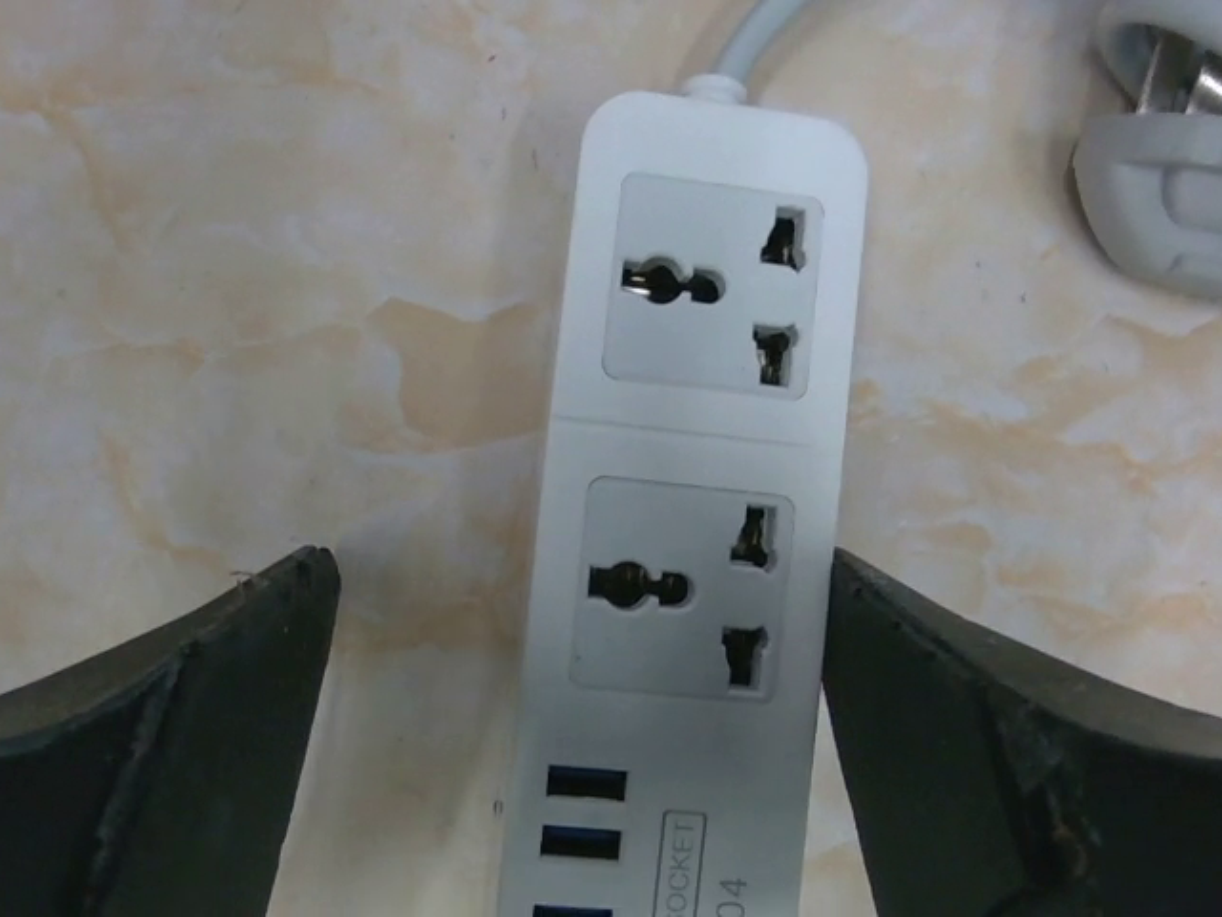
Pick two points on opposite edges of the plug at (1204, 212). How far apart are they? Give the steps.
True span ≈ 3.5 cm
Opposite edges: (1191, 293), (1221, 114)
Span in the image = √((1221 − 1191)² + (293 − 114)²) = 181 px
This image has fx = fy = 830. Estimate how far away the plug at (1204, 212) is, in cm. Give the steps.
Depth = focal length × true span ÷ span in the image = 830 × 3.5 ÷ 181 = 16.0 cm
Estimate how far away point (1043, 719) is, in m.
0.075
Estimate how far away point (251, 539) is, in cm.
15.5
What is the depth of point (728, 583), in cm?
13.1
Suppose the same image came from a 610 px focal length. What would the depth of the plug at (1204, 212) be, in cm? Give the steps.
Depth = focal length × true span ÷ span in the image = 610 × 3.5 ÷ 181 = 11.8 cm
